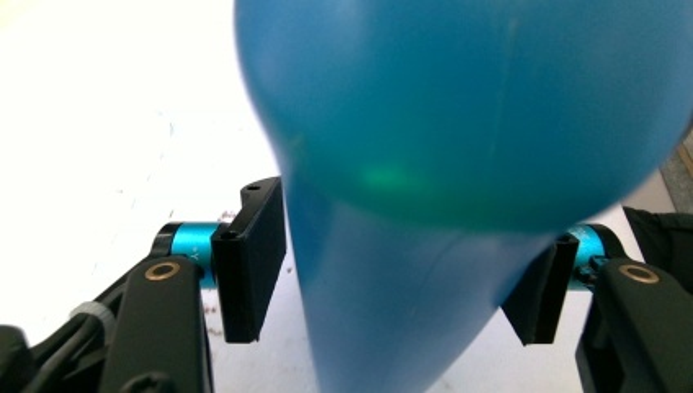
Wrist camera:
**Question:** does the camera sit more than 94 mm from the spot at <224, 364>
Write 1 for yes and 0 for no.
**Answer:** 1

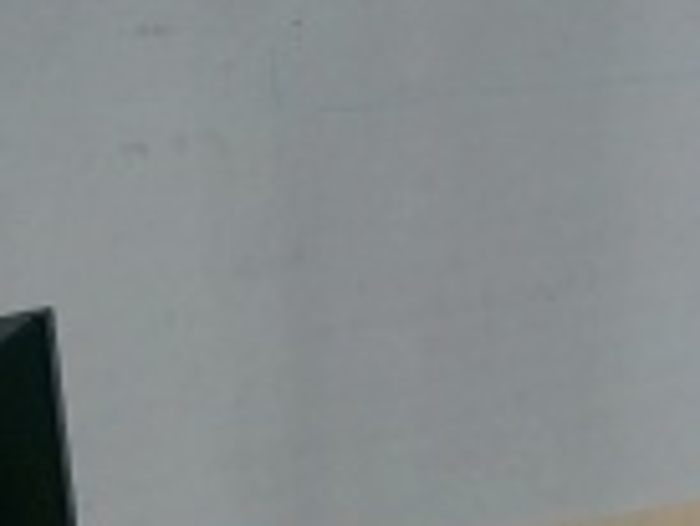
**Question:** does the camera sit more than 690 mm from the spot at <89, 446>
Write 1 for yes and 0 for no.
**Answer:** 0

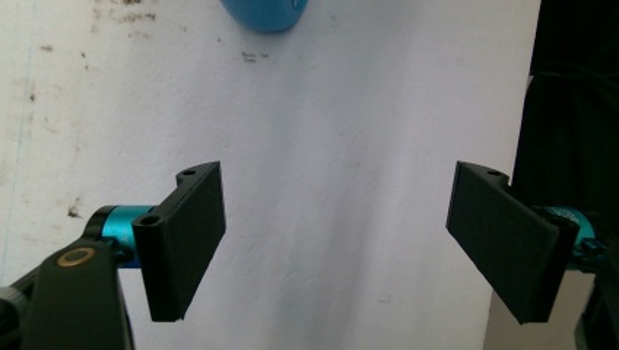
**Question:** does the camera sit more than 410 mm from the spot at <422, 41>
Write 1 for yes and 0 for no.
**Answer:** 0

